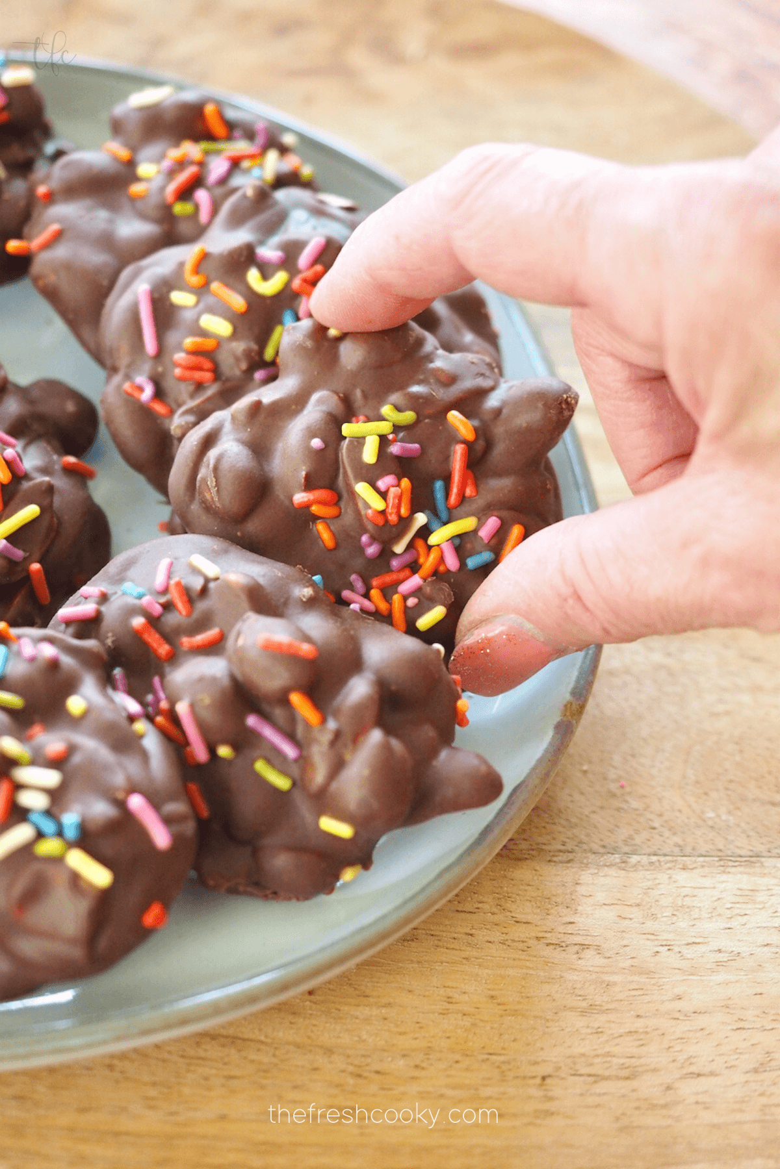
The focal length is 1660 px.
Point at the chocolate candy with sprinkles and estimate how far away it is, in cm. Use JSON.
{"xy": [285, 714], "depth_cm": 23.6}
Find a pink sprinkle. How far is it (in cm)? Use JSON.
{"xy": [193, 732], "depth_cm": 23.5}
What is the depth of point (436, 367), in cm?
26.8
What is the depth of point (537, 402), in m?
0.27
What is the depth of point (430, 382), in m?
0.27
